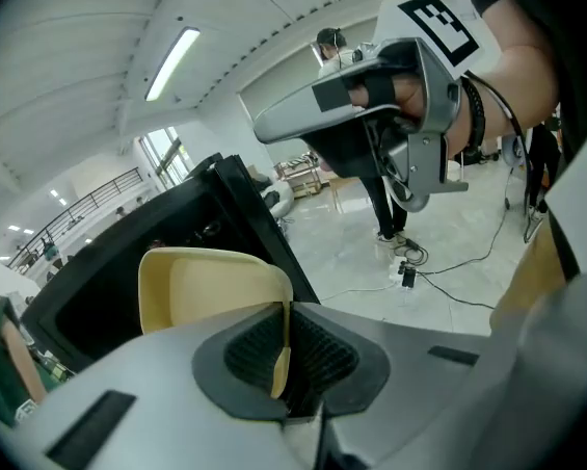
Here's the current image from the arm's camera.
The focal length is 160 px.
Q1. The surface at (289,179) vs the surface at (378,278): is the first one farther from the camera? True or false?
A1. true

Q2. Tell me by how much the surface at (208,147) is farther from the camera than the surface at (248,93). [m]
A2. 0.88 m

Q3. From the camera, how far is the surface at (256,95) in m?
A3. 2.53 m

